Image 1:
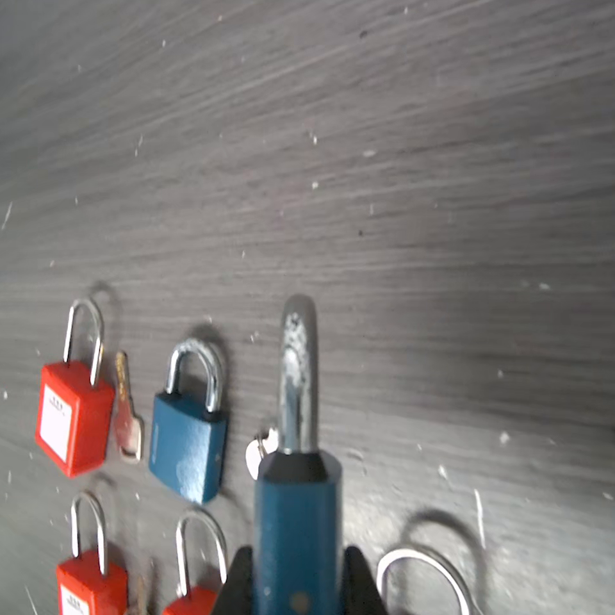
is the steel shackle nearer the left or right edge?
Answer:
Right.
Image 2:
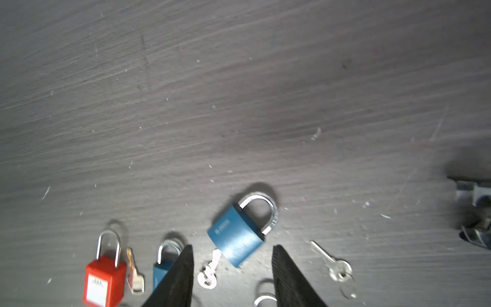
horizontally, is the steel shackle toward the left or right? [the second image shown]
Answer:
Left.
